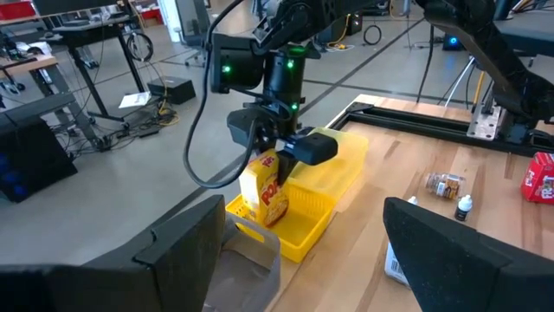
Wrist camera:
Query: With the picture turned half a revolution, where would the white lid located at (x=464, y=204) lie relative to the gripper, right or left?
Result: left
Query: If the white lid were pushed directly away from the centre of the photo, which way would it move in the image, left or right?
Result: right
